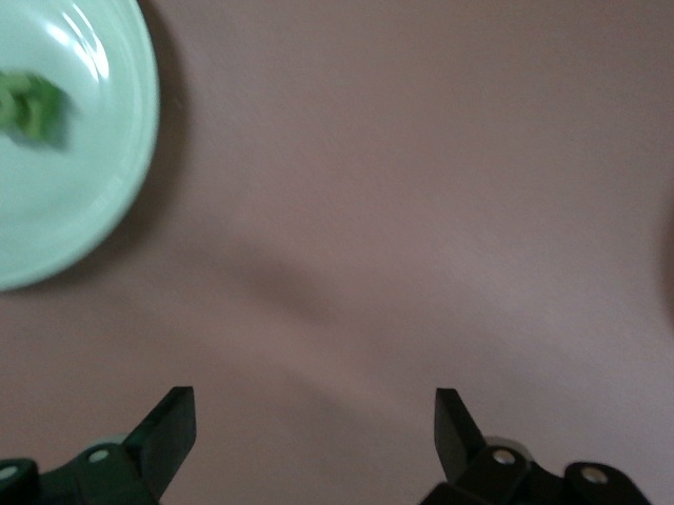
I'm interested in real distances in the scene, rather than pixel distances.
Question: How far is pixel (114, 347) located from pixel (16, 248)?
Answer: approx. 7.5 cm

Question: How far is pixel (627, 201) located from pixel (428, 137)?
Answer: approx. 12.8 cm

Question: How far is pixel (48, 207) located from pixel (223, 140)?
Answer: approx. 10.3 cm

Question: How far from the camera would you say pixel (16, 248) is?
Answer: approx. 22.1 cm

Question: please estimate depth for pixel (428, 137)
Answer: approx. 23.3 cm

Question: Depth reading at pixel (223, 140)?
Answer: approx. 22.7 cm

